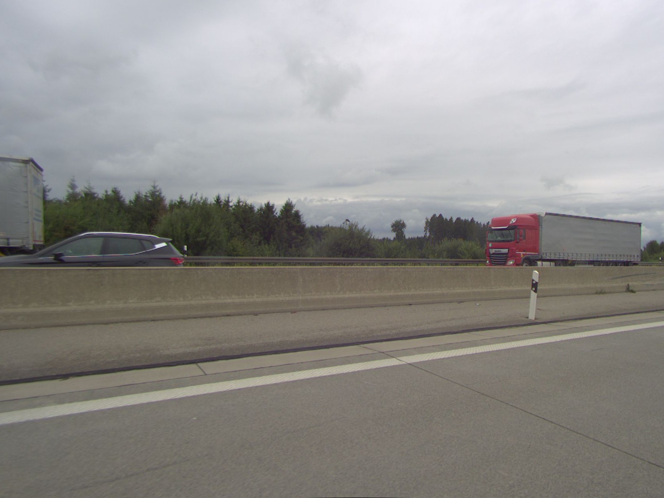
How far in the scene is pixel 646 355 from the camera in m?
5.79

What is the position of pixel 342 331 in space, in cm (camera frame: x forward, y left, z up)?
(712, -18, -138)

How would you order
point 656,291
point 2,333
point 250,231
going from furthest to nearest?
point 250,231 → point 656,291 → point 2,333

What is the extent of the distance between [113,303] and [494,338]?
647 centimetres

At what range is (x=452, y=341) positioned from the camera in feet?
21.6

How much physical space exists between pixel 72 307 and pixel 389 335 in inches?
207

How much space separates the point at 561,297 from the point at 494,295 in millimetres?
2317

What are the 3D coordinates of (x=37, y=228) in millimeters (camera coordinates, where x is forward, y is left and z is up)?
(14595, 9948, 674)

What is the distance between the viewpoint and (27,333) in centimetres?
641

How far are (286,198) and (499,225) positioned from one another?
34.6 metres

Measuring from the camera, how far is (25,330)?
6.37m

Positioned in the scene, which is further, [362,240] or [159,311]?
[362,240]

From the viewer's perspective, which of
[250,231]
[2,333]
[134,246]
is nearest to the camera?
[2,333]

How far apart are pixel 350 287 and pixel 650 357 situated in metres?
5.60

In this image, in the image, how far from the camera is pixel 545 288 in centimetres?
1243

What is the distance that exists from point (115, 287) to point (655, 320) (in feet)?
36.8

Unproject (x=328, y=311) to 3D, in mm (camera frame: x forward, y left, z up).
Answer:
(8590, 57, -1260)

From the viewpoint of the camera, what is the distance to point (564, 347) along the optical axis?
6268 mm

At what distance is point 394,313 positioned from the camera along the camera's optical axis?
854 centimetres

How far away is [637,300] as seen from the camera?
12.1 metres

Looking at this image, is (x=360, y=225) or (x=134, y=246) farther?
(x=360, y=225)

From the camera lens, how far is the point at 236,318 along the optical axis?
764 cm
